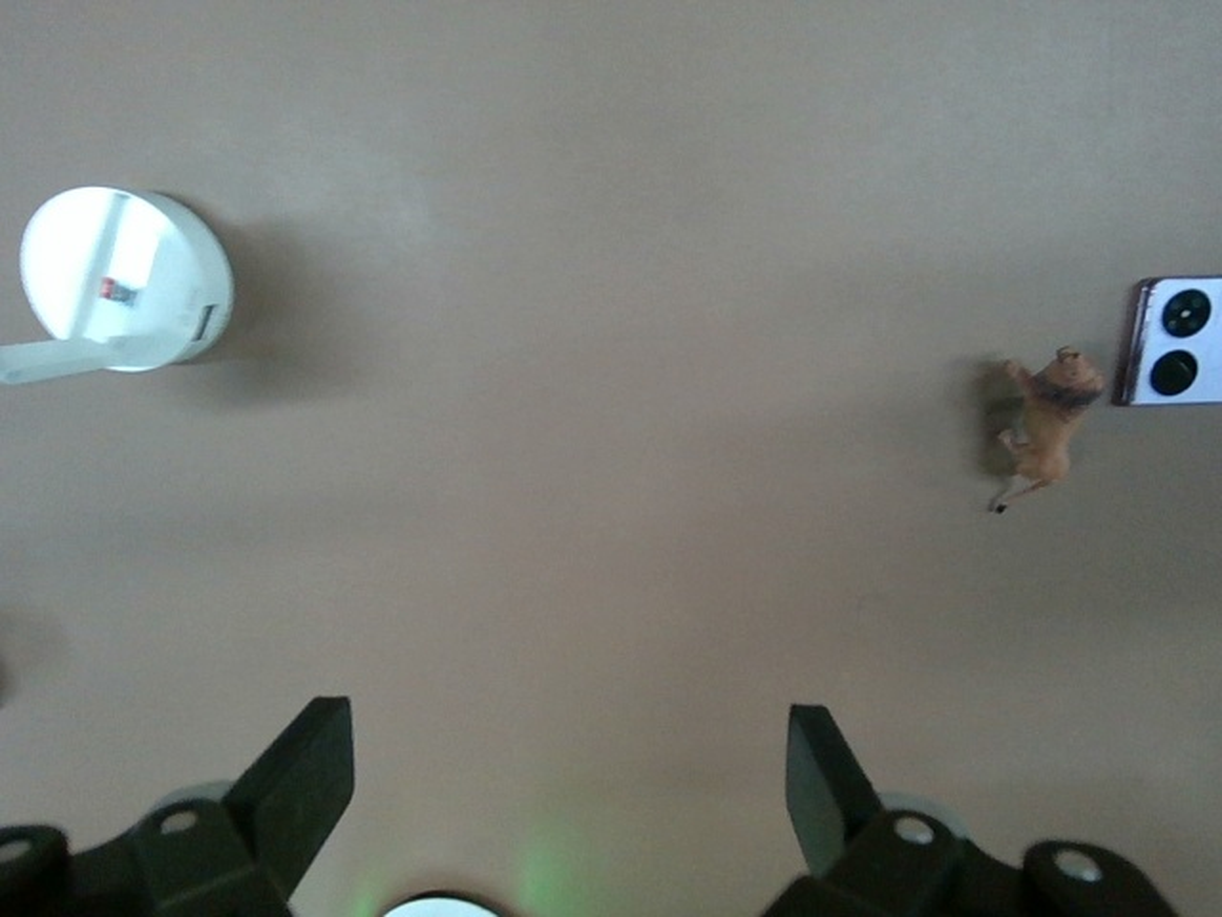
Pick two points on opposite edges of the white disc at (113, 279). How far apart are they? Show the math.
Physical span ≈ 13.0 cm
Opposite edges: (23, 287), (230, 269)
Span in pixels = sqrt((230 - 23)^2 + (287 - 269)^2) = 208 px
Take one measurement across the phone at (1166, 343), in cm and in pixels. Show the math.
Physical span ≈ 8.6 cm
Opposite edges: (1166, 277), (1166, 405)
Span in pixels = 405 - 277 = 128 px
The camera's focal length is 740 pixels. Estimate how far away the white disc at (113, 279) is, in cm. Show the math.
Depth = focal length * physical span / span in pixels = 740 * 13.0 / 208 = 46.2 cm
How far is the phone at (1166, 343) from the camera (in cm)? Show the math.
Depth = focal length * physical span / span in pixels = 740 * 8.6 / 128 = 49.7 cm
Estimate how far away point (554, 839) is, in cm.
64.9
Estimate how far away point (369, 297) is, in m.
0.512
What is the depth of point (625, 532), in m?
0.559
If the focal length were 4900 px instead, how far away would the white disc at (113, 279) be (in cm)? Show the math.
Depth = focal length * physical span / span in pixels = 4900 * 13.0 / 208 = 306.2 cm
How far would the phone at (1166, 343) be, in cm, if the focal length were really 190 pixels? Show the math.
Depth = focal length * physical span / span in pixels = 190 * 8.6 / 128 = 12.8 cm
